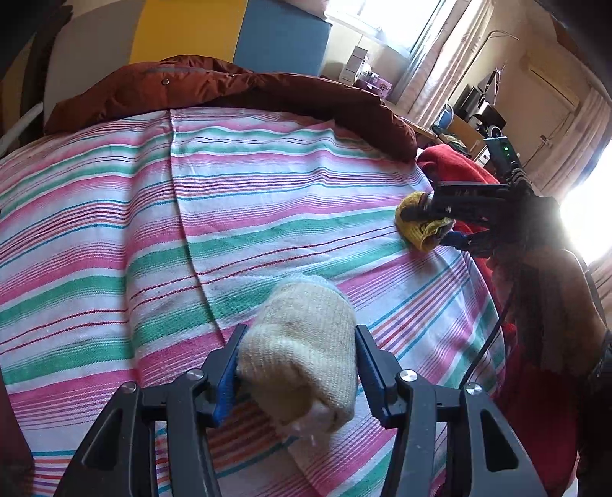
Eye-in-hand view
For the spot at (491, 344) versus the spot at (216, 368), closer to the camera is the spot at (216, 368).
Of the spot at (367, 410) and the spot at (442, 215), the one nearer the lens is the spot at (367, 410).
The estimated depth of the spot at (254, 221) from the camera is 0.180 meters.
As far as I can tell, the spot at (233, 220) is 0.173 meters from the camera.
The distance from the camera to the spot at (381, 439) is 0.109 meters.
Straight-line distance, the spot at (254, 221) to the spot at (216, 368): 0.125 meters.
The spot at (442, 215) and the spot at (233, 220) are 0.197 meters apart.
